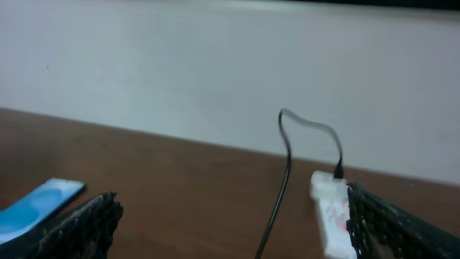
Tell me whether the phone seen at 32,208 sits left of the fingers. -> yep
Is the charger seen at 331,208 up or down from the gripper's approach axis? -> down
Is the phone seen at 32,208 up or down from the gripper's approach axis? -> down
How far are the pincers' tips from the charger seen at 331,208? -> 37.2 centimeters
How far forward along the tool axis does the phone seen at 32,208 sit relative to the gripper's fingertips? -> 20.8 centimeters
